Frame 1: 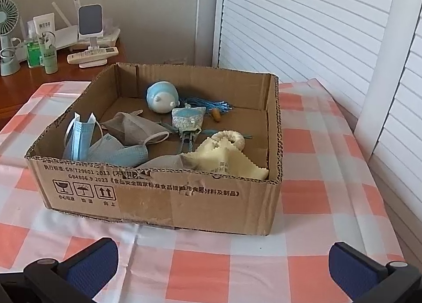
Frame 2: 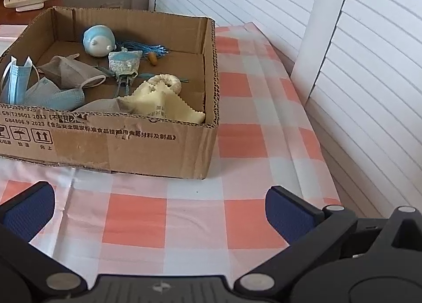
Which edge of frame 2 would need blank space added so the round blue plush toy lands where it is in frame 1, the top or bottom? top
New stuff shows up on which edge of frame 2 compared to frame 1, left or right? right
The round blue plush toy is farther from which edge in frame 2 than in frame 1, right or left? right
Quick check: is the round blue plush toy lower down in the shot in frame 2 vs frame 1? no
